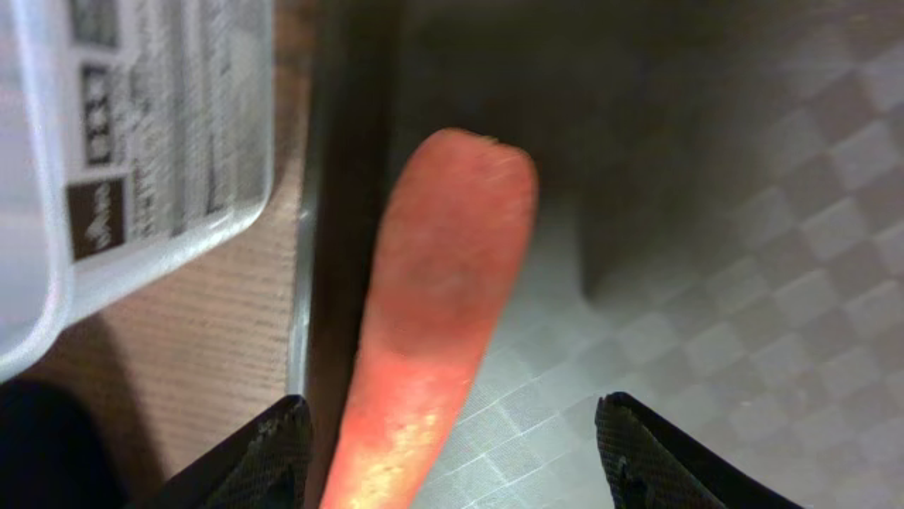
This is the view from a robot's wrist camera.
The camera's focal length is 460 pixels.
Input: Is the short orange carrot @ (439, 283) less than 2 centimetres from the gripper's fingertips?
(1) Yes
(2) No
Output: 2
